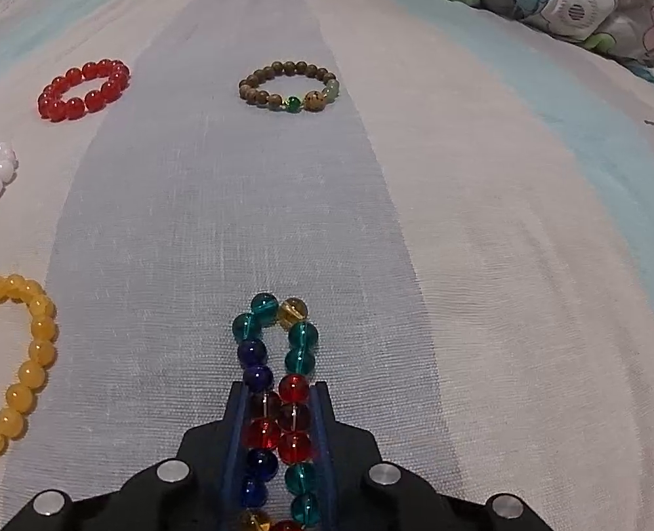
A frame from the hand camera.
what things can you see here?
several beaded bracelets, a black gripper, a striped sheet and some patterned fabric

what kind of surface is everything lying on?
it's a cloth sheet with wide stripes in grey, off-white and pale blue.

So how far away from us is the surface at (283, 289) in this picture, in meters?
0.143

What's the depth of the striped bed sheet at (502, 237) in this frame, in meters?
0.173

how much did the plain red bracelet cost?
can't tell from the photo

